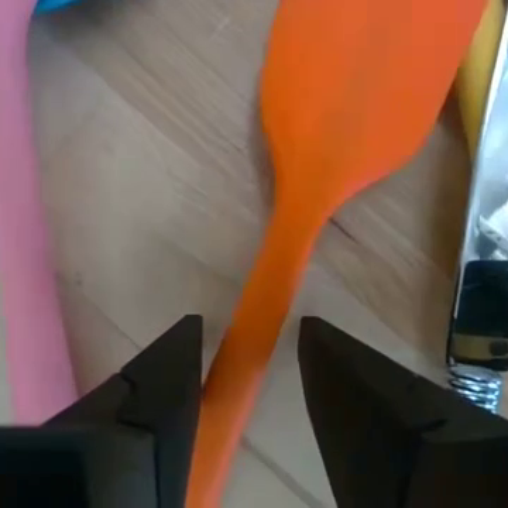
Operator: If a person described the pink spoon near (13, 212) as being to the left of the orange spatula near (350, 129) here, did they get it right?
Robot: yes
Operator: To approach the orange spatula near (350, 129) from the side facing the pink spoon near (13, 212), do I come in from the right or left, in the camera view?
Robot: left
